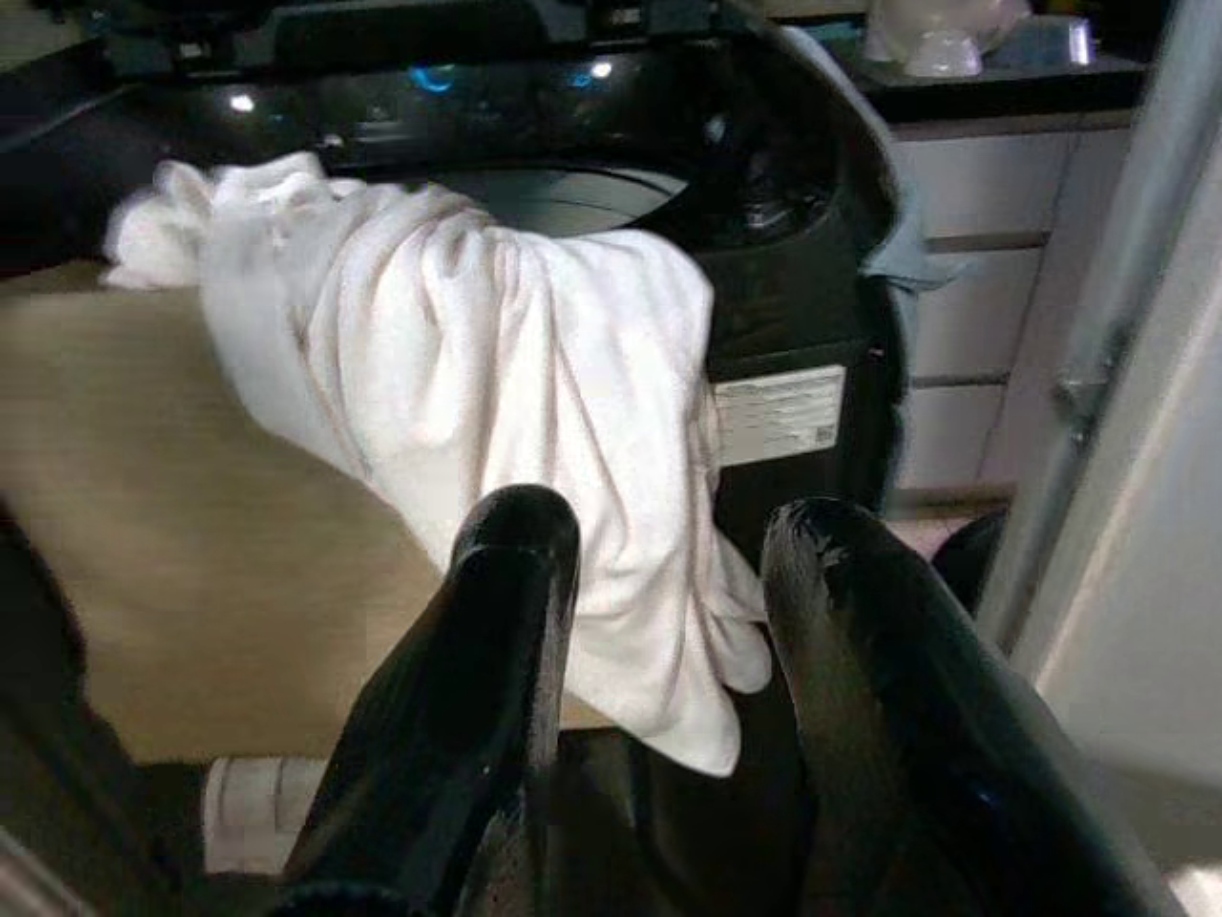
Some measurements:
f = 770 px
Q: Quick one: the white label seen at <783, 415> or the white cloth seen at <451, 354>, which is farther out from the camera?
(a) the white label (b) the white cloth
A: a
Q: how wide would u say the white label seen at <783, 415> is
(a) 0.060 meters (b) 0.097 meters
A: a
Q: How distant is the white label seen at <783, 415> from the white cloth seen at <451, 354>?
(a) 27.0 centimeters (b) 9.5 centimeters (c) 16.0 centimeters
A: c
